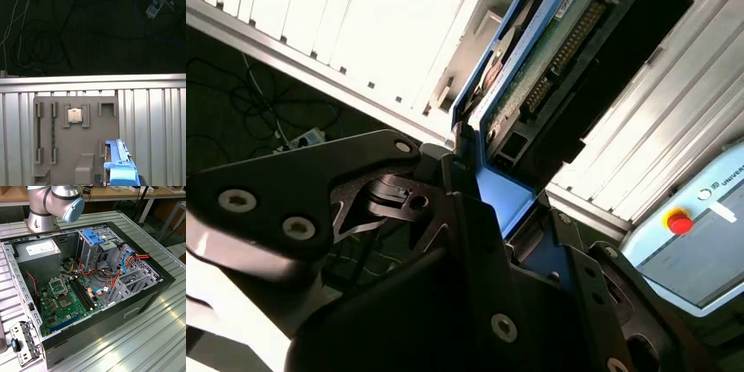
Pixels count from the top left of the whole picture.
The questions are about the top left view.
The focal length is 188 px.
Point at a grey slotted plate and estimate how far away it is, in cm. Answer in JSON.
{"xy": [75, 141], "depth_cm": 45.9}
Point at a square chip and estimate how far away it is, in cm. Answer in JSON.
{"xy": [74, 115], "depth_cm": 44.8}
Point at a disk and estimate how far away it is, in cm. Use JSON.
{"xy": [121, 160], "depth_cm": 15.8}
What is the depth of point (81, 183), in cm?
32.3
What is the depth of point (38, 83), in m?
0.46
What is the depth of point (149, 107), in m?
0.48
